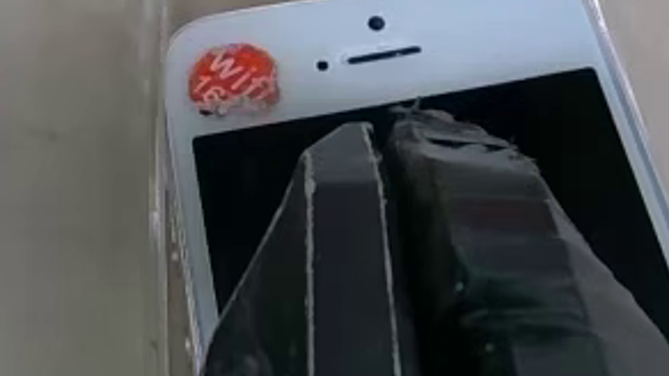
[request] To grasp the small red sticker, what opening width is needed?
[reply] 1.1 centimetres
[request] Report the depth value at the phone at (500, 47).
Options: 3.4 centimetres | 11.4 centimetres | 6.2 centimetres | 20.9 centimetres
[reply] 11.4 centimetres
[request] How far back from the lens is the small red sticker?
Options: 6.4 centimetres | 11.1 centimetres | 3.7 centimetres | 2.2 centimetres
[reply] 11.1 centimetres
